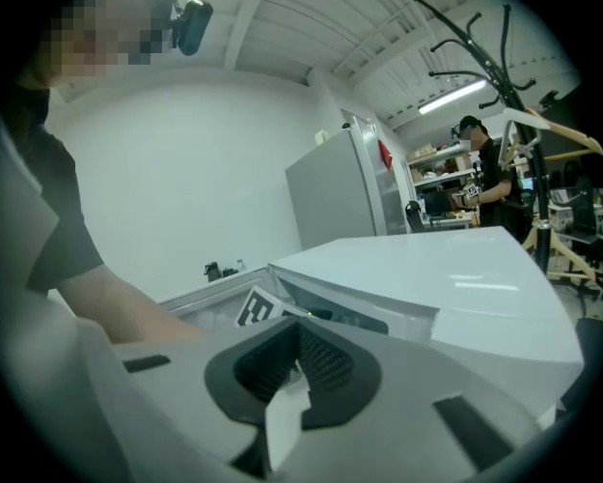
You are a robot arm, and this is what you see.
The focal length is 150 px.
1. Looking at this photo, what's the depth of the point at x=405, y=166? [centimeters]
around 228.0 cm
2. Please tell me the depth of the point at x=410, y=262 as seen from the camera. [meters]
around 0.159 m
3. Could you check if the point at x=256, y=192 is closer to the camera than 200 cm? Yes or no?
yes
